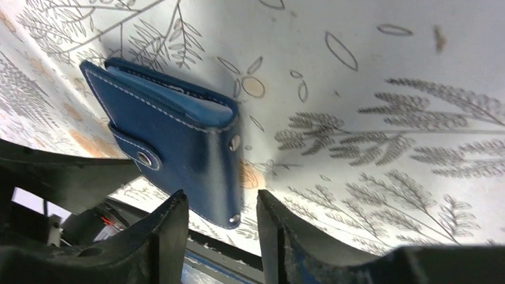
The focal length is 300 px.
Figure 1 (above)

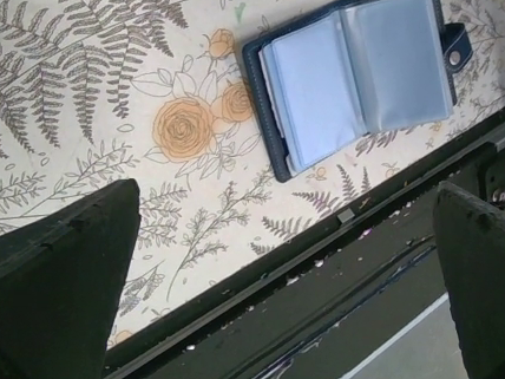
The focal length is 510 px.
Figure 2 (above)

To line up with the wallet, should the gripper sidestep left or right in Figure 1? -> left
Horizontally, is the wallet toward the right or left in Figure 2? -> right
